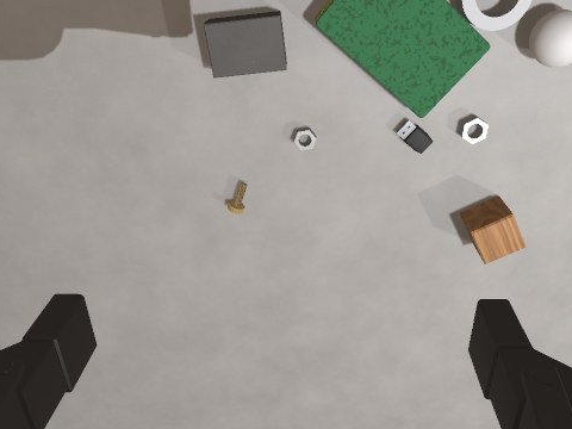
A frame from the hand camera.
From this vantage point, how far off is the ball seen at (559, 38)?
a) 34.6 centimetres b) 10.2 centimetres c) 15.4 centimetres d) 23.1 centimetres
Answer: a)
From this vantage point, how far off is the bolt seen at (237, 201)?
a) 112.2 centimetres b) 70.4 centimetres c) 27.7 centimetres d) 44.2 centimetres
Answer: d)
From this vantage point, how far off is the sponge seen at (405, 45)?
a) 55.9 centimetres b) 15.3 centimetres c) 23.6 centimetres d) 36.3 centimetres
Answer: d)
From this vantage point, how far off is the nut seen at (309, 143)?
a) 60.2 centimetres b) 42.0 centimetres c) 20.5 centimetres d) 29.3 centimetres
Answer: b)
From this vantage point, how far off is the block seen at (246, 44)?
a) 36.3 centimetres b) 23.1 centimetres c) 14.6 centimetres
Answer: a)
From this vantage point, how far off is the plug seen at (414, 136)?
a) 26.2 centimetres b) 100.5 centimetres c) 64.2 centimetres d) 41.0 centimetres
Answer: d)
